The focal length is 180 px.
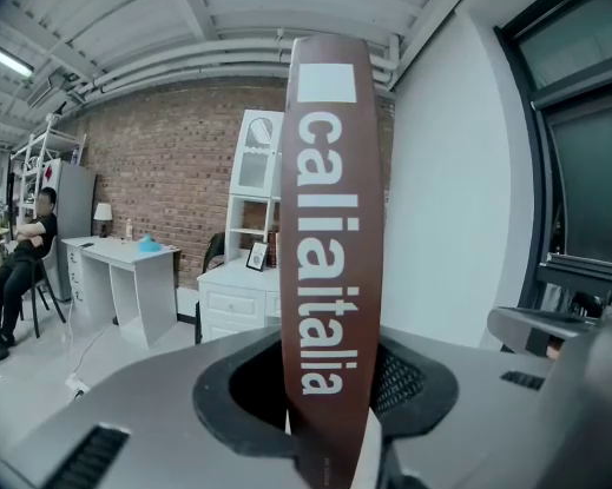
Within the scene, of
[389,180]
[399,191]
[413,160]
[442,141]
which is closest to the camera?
[442,141]

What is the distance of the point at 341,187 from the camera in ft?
0.219

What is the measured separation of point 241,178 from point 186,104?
1.279 m

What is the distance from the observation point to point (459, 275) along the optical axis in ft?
2.400

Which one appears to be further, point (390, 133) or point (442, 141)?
point (390, 133)

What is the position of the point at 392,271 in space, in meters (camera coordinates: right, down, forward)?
(0.730, 0.239, 1.412)

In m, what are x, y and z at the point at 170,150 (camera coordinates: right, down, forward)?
(-1.393, -0.931, 1.449)

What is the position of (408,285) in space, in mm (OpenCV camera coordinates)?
(744, 311, 1169)

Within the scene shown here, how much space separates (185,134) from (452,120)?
2230 millimetres

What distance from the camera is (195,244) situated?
5.176 ft

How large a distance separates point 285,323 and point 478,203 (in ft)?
3.368

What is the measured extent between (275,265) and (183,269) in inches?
40.39

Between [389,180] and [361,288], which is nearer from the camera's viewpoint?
[361,288]

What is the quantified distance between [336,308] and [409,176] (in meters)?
1.510

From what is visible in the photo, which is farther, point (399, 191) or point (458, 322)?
point (399, 191)

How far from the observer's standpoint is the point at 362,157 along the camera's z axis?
6.5cm

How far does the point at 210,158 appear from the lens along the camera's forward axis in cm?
147.3

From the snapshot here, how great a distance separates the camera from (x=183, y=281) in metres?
1.621

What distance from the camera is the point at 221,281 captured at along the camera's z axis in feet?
3.173

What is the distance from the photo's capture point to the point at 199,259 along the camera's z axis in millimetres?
1597

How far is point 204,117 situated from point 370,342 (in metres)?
2.141

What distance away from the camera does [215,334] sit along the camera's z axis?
0.977 m

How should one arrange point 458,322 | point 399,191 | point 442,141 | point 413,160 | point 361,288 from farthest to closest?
point 399,191 > point 413,160 > point 442,141 > point 458,322 > point 361,288
